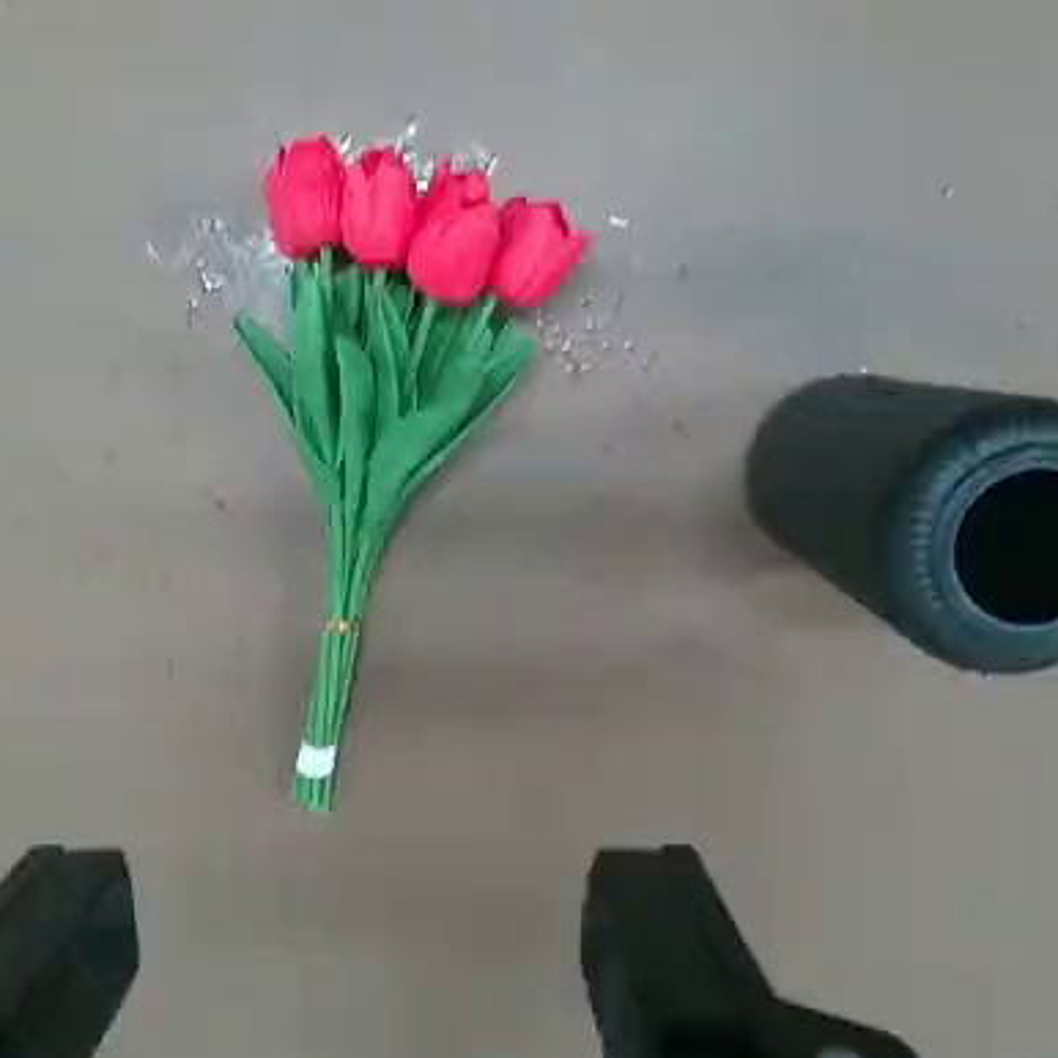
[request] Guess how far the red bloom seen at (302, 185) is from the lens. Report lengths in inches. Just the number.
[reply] 19.2
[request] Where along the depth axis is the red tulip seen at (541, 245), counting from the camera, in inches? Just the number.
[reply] 19.0
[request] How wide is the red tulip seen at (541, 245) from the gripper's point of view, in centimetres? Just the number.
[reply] 3.4
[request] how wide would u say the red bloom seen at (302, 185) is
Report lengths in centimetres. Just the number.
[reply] 3.7
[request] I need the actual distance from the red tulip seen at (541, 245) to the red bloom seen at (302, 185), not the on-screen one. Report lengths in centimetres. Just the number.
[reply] 11.3
